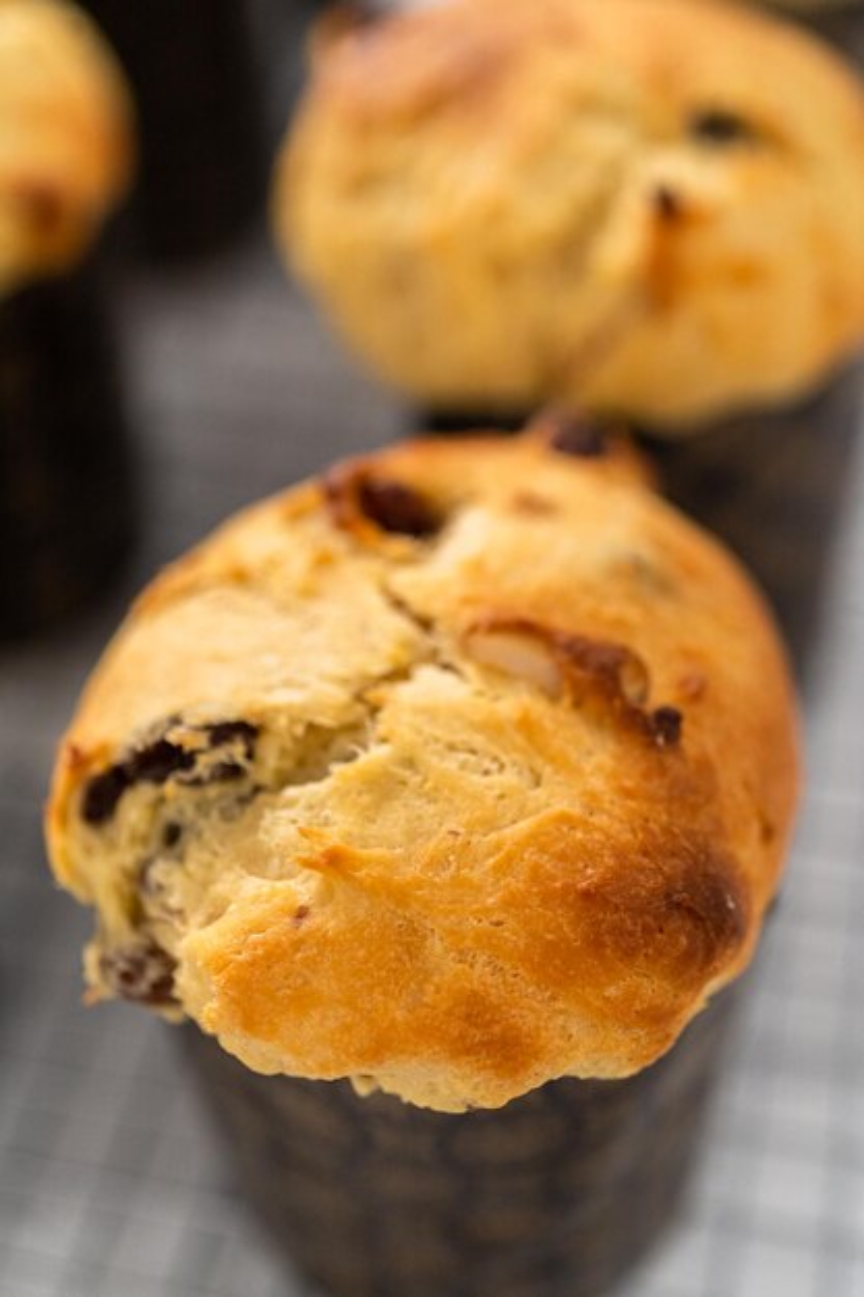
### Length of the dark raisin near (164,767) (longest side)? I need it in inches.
~0.8 in.

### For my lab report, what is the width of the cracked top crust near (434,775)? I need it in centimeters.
~7.5 cm.

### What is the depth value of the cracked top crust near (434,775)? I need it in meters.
~0.255 m.

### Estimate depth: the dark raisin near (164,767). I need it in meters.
~0.261 m.

